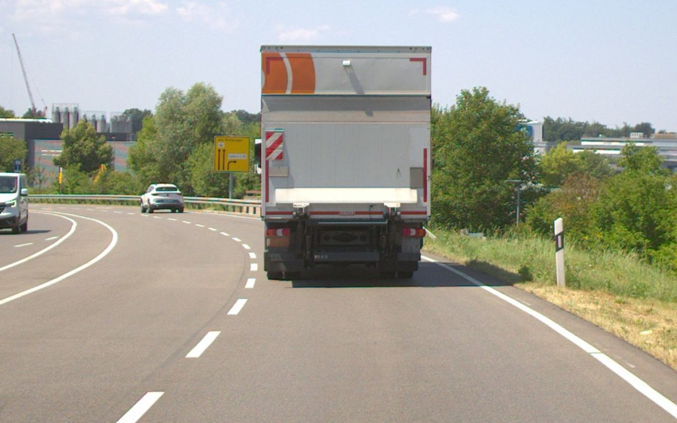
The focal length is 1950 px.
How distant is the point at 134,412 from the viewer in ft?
42.5

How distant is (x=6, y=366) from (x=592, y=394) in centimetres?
501

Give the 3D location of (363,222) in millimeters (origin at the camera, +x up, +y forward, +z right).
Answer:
(-185, 32226, 403)

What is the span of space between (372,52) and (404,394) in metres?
15.3

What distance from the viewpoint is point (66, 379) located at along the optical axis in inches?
590

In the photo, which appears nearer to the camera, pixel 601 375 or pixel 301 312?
pixel 601 375

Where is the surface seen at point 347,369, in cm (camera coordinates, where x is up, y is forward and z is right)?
(-125, 1554, 7)

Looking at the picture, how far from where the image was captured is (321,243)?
29.1 m

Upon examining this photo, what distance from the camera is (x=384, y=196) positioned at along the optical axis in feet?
93.3

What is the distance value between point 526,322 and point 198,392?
23.7 ft

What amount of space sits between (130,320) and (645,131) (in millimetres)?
54700

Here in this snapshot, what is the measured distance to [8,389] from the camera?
14202 millimetres

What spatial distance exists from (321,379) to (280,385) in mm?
543

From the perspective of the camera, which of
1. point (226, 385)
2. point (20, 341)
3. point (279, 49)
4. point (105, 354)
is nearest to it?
point (226, 385)

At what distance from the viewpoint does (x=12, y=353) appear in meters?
17.2

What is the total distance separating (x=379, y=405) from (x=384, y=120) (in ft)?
51.4

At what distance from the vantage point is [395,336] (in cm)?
1869

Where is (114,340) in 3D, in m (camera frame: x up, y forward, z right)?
(-1.23, 18.76, -2.14)

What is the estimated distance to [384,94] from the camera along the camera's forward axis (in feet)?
93.5

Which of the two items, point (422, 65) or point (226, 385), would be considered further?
point (422, 65)

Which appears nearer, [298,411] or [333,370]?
[298,411]

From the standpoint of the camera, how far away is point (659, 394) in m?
13.6

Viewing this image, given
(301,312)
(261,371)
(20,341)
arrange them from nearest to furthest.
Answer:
(261,371), (20,341), (301,312)
